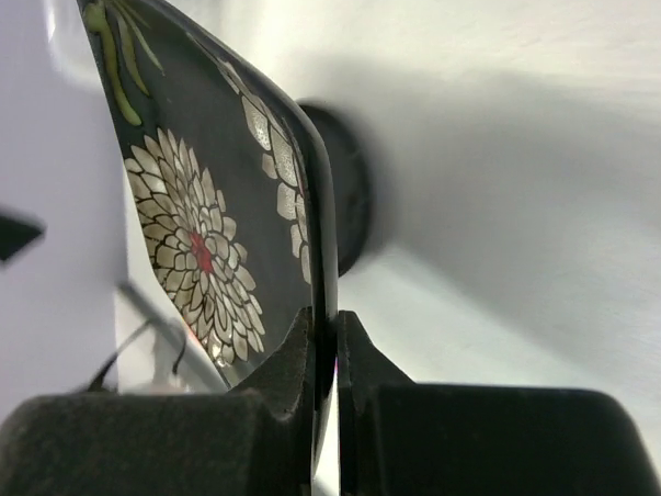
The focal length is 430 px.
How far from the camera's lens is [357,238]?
337mm

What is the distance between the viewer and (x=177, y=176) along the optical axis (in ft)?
0.703

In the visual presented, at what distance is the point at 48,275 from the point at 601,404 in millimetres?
879

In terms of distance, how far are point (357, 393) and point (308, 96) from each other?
33.1cm

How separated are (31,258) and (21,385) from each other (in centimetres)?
25.7

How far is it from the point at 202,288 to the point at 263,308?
0.067 m

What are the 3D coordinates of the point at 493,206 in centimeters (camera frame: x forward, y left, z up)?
(26.3, -10.0, 2.5)

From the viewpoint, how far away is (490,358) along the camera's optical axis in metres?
0.281

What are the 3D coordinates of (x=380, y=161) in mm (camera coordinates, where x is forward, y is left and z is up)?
(322, -37, 64)

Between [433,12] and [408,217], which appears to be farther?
[408,217]

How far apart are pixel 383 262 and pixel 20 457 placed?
311mm

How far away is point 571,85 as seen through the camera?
0.726ft

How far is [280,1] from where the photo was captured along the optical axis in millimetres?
374

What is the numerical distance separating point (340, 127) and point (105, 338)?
0.752 metres

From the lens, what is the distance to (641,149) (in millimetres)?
204

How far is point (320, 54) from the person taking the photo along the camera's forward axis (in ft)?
1.147

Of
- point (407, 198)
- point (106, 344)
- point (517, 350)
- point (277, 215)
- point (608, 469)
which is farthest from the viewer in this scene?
point (106, 344)

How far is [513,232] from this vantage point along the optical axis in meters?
0.256

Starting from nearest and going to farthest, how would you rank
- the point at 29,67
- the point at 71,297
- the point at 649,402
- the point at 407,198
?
1. the point at 649,402
2. the point at 407,198
3. the point at 29,67
4. the point at 71,297

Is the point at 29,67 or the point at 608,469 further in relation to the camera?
the point at 29,67

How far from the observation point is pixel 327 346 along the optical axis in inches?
4.32

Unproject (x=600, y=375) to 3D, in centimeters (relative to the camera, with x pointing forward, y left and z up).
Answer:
(23.3, -14.7, -7.0)

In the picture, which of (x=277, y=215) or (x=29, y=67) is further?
(x=29, y=67)
